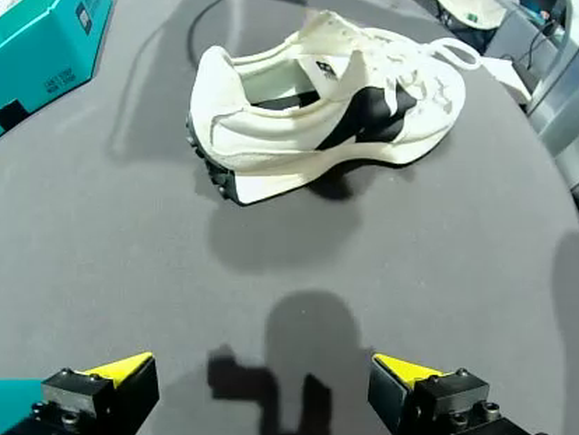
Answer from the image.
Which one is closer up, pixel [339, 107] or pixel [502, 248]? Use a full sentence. Comparing how far pixel [339, 107] and pixel [502, 248] are from the camera, the nearer is pixel [339, 107].
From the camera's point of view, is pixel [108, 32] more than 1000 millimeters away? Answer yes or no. no
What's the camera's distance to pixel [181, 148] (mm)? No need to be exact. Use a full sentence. From the look of it, pixel [181, 148] is 277 millimeters from the camera.
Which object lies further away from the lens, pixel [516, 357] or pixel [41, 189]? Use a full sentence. Of pixel [516, 357] and pixel [41, 189], the one farther from the camera is pixel [41, 189].
